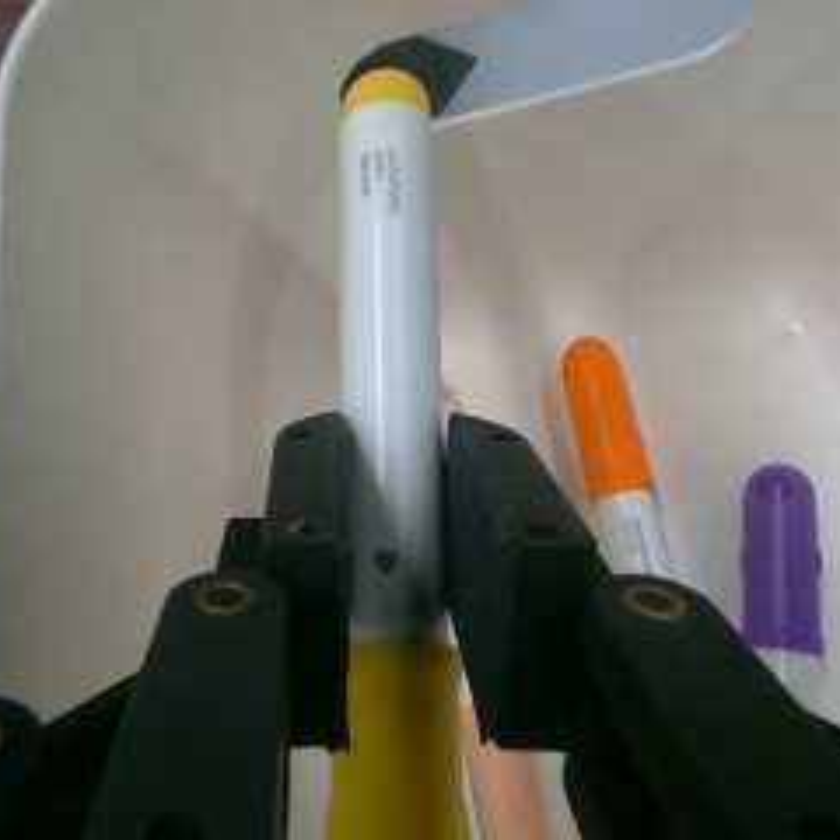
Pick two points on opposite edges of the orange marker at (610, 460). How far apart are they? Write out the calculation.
Physical size ≈ 1.6 cm
Endpoints: (585, 466), (647, 452)
Size in pixels = √((647 - 585)² + (466 - 452)²) = 64 px
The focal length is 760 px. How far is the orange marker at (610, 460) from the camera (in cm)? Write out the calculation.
Depth = focal length × physical size / size in pixels = 760 × 1.6 / 64 = 19.0 cm
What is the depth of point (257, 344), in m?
0.178
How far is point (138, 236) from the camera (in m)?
0.135
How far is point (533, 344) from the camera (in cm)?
22.1
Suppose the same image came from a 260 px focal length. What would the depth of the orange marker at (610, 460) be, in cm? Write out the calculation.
Depth = focal length × physical size / size in pixels = 260 × 1.6 / 64 = 6.5 cm
